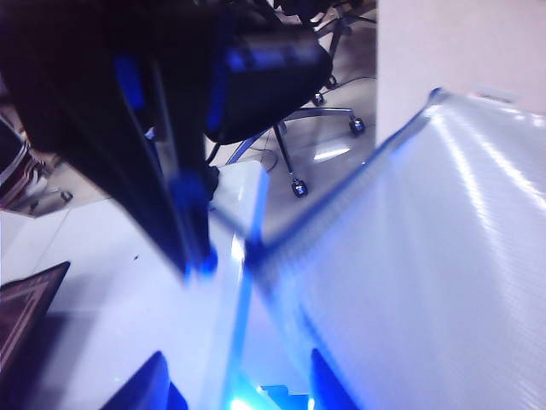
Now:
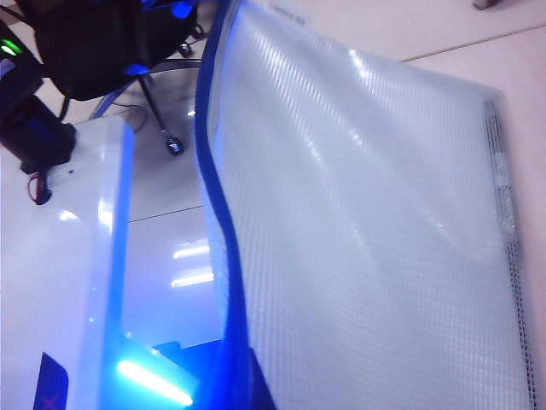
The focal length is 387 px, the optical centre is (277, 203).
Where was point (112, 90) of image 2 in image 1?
[250, 136]
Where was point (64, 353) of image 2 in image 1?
[188, 385]
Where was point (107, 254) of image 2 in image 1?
[236, 292]
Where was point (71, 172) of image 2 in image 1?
[212, 210]
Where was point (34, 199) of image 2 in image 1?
hidden
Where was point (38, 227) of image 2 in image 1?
hidden
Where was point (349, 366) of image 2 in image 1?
out of view
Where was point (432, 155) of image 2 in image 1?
out of view
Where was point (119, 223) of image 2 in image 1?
[249, 262]
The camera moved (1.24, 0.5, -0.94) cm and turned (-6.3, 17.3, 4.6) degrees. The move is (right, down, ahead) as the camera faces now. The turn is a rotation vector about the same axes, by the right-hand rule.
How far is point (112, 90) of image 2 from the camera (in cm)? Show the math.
In image 1: (250, 136)
Lens distortion: small
Without the rotation = (250, 136) rotated by (6.3, -17.3, -4.6) degrees = (116, 92)
Shift in x = 116 - 112 = 4 px, too small to triangulate
Estimated depth ≈ 125.2 cm
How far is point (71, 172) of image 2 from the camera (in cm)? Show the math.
In image 1: (212, 210)
Lens distortion: small
Without the rotation = (212, 210) rotated by (6.3, -17.3, -4.6) degrees = (80, 176)
Shift in x = 80 - 71 = 9 px, too small to triangulate
Estimated depth ≈ 42.0 cm
